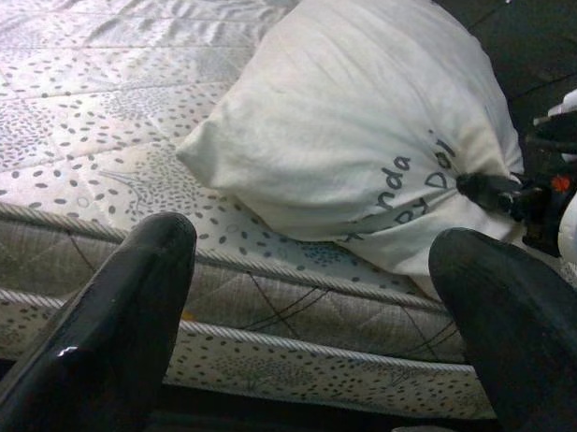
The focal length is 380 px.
Which one is farther, camera-wise: the point at (168, 126) or the point at (523, 55)? the point at (523, 55)
Compare the depth of the point at (328, 45) and the point at (122, 94); which is closer to the camera? the point at (328, 45)
Find the depth of the point at (277, 396). 17.5 inches
Compute the depth of the point at (319, 87) in camera coordinates. 12.8 inches
What's the depth of the point at (71, 264) in this frame? 12.0 inches
